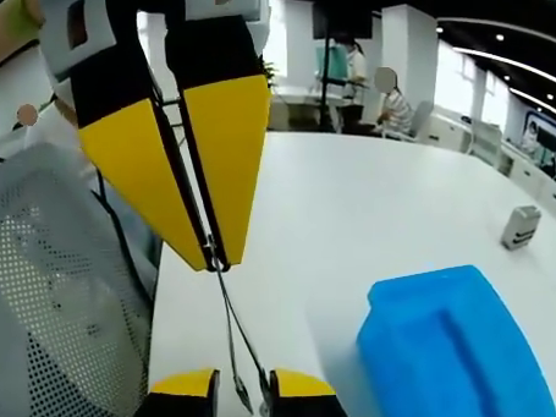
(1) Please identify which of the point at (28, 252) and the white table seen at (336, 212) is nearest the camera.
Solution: the point at (28, 252)
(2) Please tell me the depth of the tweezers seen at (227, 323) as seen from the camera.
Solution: roughly 0.170 m
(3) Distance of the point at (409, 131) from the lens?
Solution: roughly 1.946 m
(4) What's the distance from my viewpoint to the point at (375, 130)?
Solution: roughly 2.045 m
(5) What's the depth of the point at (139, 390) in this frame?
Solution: roughly 0.125 m
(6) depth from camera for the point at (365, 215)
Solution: roughly 0.328 m
